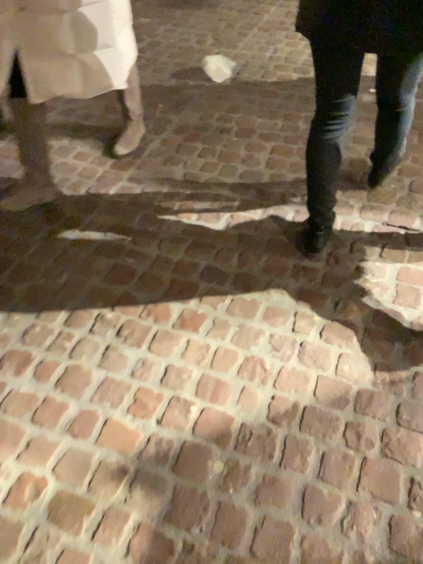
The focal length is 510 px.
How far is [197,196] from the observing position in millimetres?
2128

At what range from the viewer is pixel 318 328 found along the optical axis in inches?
63.2

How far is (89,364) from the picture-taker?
1.56 m

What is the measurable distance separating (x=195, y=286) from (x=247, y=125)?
112cm

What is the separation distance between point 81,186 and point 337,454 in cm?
151

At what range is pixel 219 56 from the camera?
3.10 metres

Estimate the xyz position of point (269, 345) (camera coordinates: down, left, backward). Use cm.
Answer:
(19, -18, -157)

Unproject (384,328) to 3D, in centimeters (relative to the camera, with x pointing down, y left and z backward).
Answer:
(15, -54, -160)

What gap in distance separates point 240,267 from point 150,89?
1.50 meters

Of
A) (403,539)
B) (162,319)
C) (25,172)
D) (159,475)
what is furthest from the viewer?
(25,172)

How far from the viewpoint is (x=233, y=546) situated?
1.18 m

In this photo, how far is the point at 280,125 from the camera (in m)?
2.50

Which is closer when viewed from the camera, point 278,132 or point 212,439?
point 212,439

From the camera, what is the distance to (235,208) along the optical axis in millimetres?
2058

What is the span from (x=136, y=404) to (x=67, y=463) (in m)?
0.24

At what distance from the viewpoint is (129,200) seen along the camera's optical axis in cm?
212

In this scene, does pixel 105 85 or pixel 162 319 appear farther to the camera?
pixel 105 85

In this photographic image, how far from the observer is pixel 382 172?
1870 millimetres

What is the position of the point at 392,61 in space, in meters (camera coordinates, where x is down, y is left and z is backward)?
(-0.63, -0.51, -1.44)

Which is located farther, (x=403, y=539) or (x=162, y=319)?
(x=162, y=319)

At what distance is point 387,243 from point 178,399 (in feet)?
3.19

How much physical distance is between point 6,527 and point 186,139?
1804mm

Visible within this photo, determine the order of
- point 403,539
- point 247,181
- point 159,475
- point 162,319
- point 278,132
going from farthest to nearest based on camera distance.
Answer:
1. point 278,132
2. point 247,181
3. point 162,319
4. point 159,475
5. point 403,539
